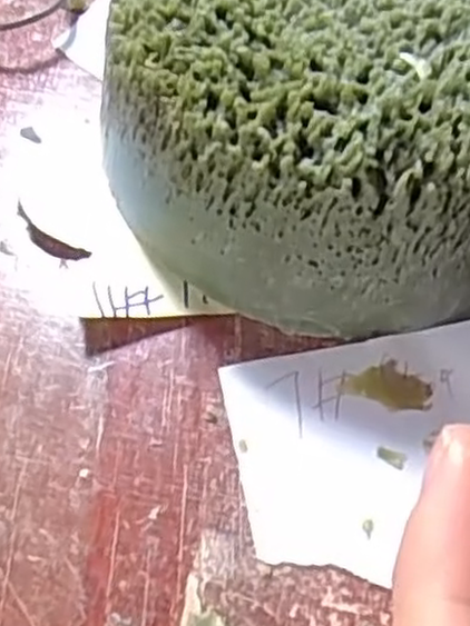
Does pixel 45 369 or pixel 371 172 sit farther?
pixel 45 369

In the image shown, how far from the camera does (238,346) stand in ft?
0.561

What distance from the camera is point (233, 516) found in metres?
0.153

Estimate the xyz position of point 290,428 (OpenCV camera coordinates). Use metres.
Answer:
(0.010, 0.022, 0.160)

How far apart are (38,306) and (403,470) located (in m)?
0.081

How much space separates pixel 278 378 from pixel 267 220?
3.3cm

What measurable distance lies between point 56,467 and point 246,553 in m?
0.039

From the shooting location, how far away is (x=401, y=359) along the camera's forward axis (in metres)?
0.169

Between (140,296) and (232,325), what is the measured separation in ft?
0.066

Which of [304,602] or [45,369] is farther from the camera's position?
[45,369]

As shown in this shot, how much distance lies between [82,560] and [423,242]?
0.274 feet

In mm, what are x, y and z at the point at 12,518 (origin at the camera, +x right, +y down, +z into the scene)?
(-40, 37, 151)

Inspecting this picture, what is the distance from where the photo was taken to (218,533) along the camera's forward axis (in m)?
0.152

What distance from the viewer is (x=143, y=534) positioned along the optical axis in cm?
15.1

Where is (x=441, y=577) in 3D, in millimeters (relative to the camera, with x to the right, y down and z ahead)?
(24, 30, 97)

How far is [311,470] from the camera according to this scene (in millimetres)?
156

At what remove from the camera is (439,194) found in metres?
0.143

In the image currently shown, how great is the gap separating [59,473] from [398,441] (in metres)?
0.064

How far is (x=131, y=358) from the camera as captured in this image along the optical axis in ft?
0.553

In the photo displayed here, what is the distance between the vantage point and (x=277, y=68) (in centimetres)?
15.0
